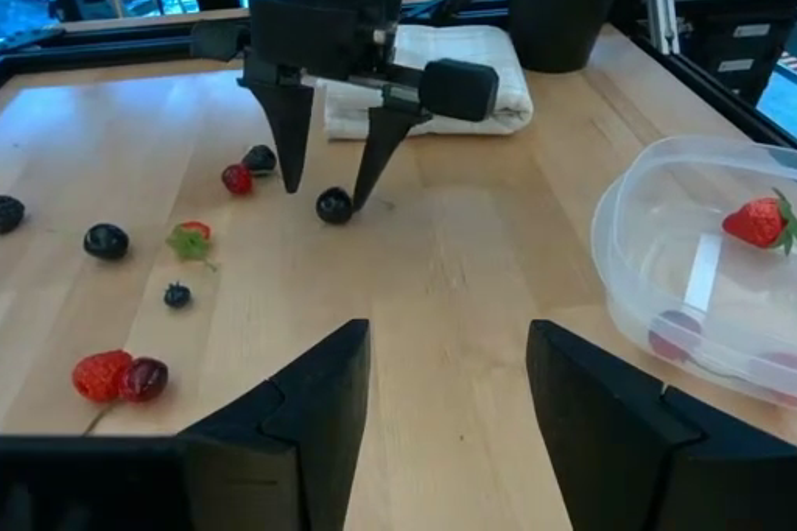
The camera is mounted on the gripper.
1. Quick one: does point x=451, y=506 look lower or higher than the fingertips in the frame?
Lower
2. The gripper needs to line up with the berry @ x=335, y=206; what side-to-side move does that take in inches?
Left by 2.3 in
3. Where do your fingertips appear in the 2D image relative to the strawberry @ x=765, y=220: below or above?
Below
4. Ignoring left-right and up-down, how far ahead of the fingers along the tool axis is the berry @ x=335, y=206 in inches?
9.2 in
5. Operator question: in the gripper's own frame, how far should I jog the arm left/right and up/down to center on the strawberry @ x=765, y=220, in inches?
Right by 8.0 in; down by 1.0 in
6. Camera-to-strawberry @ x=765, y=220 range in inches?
11.7 in
